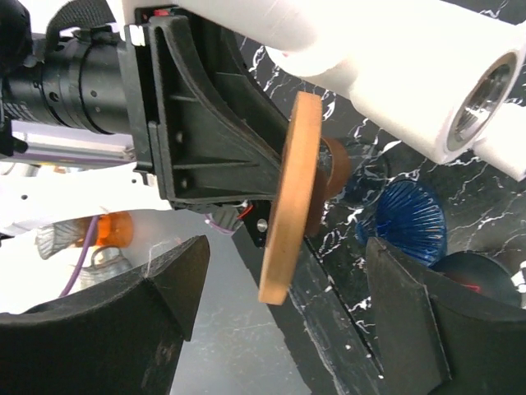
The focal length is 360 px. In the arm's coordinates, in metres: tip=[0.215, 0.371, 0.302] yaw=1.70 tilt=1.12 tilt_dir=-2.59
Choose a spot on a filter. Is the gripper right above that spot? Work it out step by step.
Filter: pixel (408, 221)
Spot straight below the gripper: (469, 236)
Error right in the picture: about -0.064 m
Error up in the picture: about 0.016 m
Picture right, in the arm's axes = (cos(yaw), sin(yaw)) = (cos(1.70), sin(1.70)) = (-0.129, 0.992)
Picture up, in the arm's axes = (-sin(yaw), cos(yaw)) = (-0.992, -0.129)
Move = error right * picture right + error up * picture up = -0.064 * (-0.129, 0.992) + 0.016 * (-0.992, -0.129) = (-0.008, -0.066) m
New position = tip + move = (0.215, 0.371) + (-0.008, -0.066) = (0.207, 0.305) m
Distance to move = sqrt((-0.008)^2 + (-0.066)^2) = 0.066 m
Lined up (within 0.02 m)? 0.066 >= 0.02, so no
